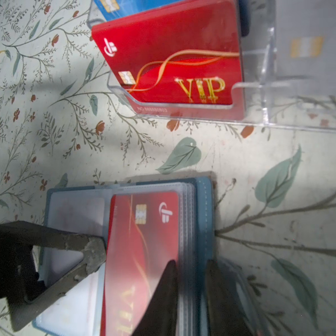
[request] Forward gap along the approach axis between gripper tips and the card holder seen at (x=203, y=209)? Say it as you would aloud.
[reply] two centimetres
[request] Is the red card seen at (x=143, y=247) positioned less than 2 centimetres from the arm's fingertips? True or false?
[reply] false
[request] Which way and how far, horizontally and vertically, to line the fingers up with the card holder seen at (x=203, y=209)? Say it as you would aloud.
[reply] right one centimetre and up two centimetres
